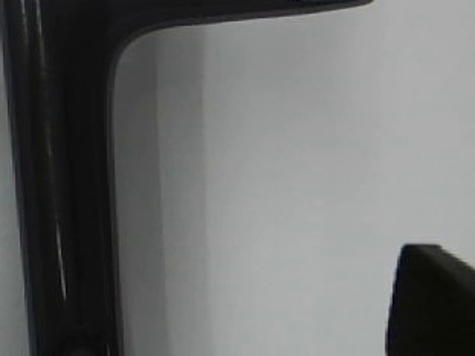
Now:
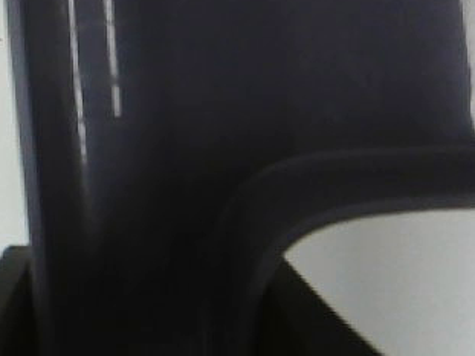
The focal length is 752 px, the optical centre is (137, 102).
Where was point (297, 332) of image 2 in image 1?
on the gripper
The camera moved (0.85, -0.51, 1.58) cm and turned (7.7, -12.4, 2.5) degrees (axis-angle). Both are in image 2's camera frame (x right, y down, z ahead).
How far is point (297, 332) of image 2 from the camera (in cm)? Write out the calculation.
Match in image 1: it moves with the camera, so can't triangulate
Depth ~ 9.0 cm
